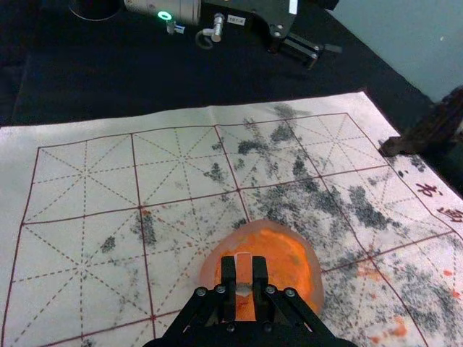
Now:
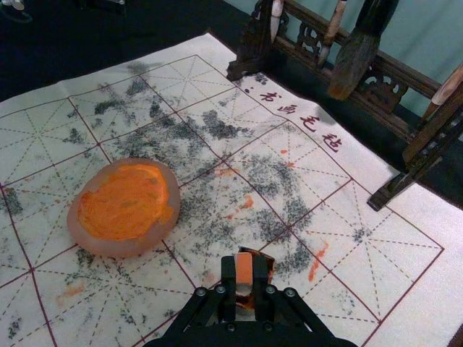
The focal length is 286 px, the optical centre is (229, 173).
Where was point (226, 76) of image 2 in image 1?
[378, 149]
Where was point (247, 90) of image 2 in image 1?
[400, 173]
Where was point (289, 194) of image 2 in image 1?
[451, 337]
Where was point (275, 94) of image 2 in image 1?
[435, 188]
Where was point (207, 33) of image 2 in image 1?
[362, 92]
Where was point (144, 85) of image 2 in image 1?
[289, 133]
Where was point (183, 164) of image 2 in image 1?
[323, 245]
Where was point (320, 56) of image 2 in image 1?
out of view
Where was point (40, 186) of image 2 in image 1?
[175, 220]
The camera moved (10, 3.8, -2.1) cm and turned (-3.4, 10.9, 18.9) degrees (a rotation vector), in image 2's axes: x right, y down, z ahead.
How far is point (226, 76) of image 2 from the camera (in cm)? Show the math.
Match in image 1: (378, 149)
Lens distortion: small
With the camera's turn undone = (378, 149) rotated by (3.4, -10.9, -18.9) degrees = (299, 99)
Shift in x = 299 - 226 = 73 px
Pixels from centre = 299 - 229 = 70 px
Depth = (focal length · move right - pixels from centre · move ahead) / shift = (286 · 10 - 70 · (-2.1)) / 73 = (2860 - (-147)) / 73 = 3007 / 73 = 41.2 cm
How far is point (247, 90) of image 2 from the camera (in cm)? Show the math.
Match in image 1: (400, 173)
Lens distortion: small
With the camera's turn undone = (400, 173) rotated by (3.4, -10.9, -18.9) degrees = (324, 114)
Shift in x = 324 - 247 = 77 px
Pixels from centre = 324 - 229 = 95 px
Depth = (focal length · move right - pixels from centre · move ahead) / shift = (286 · 10 - 95 · (-2.1)) / 77 = (2860 - (-199.5)) / 77 = 3059.5 / 77 = 39.7 cm
